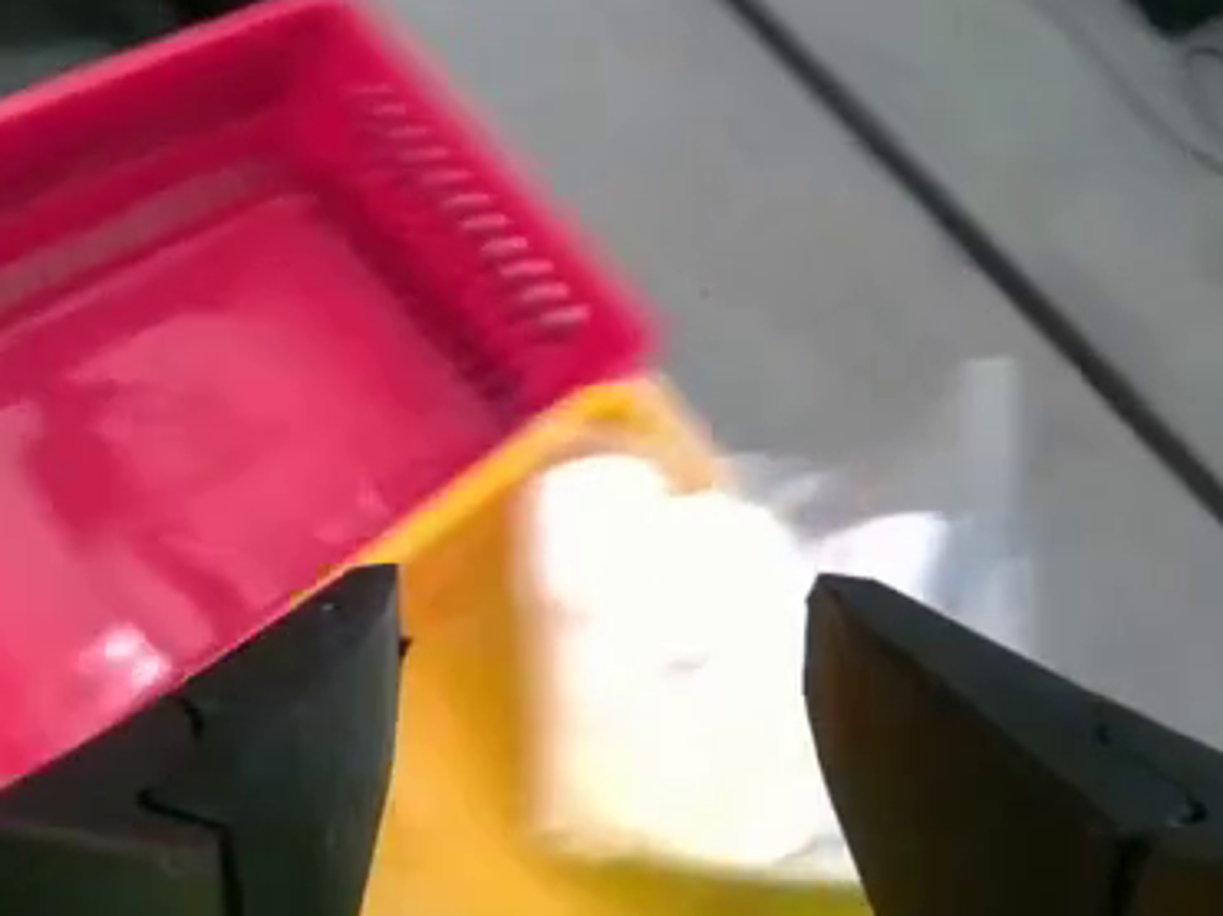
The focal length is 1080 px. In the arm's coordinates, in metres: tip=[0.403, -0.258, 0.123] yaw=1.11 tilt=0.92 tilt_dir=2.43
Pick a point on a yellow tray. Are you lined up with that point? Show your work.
Yellow tray: at (433, 881)
Going straight down, the gripper lands at: (356, 820)
Gap right in the picture ≈ 0.017 m
Gap up in the picture ≈ -0.011 m
Picture right, in the arm's axes = (cos(yaw), sin(yaw)) = (cos(1.11), sin(1.11)) = (0.445, 0.896)
Picture up, in the arm's axes = (-sin(yaw), cos(yaw)) = (-0.896, 0.445)
Move = gap right × picture right + gap up × picture up = 0.017 × (0.445, 0.896) + (-0.011) × (-0.896, 0.445) = (0.017, 0.010) m
Target = tip + move = (0.403, -0.258) + (0.017, 0.010) = (0.420, -0.248) m
Distance to move = √(0.017² + 0.010²) = 0.01972 m
Lined up (within 0.02 m)? 0.01972 < 0.02, so yes
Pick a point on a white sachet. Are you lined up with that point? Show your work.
White sachet: at (674, 647)
Going straight down, the gripper lands at: (356, 820)
Gap right in the picture ≈ 0.041 m
Gap up in the picture ≈ 0.019 m
Picture right, in the arm's axes = (cos(yaw), sin(yaw)) = (cos(1.11), sin(1.11)) = (0.445, 0.896)
Picture up, in the arm's axes = (-sin(yaw), cos(yaw)) = (-0.896, 0.445)
Move = gap right × picture right + gap up × picture up = 0.041 × (0.445, 0.896) + 0.019 × (-0.896, 0.445) = (0.001, 0.045) m
Target = tip + move = (0.403, -0.258) + (0.001, 0.045) = (0.404, -0.213) m
Distance to move = √(0.001² + 0.045²) = 0.045 m
Lined up (within 0.02 m)? 0.045 ≥ 0.02, so no
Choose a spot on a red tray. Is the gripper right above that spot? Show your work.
Red tray: at (107, 350)
Going straight down, the gripper lands at: (356, 820)
Gap right in the picture ≈ -0.065 m
Gap up in the picture ≈ 0.097 m
Picture right, in the arm's axes = (cos(yaw), sin(yaw)) = (cos(1.11), sin(1.11)) = (0.445, 0.896)
Picture up, in the arm's axes = (-sin(yaw), cos(yaw)) = (-0.896, 0.445)
Move = gap right × picture right + gap up × picture up = -0.065 × (0.445, 0.896) + 0.097 × (-0.896, 0.445) = (-0.116, -0.015) m
Target = tip + move = (0.403, -0.258) + (-0.116, -0.015) = (0.287, -0.273) m
Distance to move = √((-0.116)² + (-0.015)²) = 0.117 m
Lined up (within 0.02 m)? 0.117 ≥ 0.02, so no
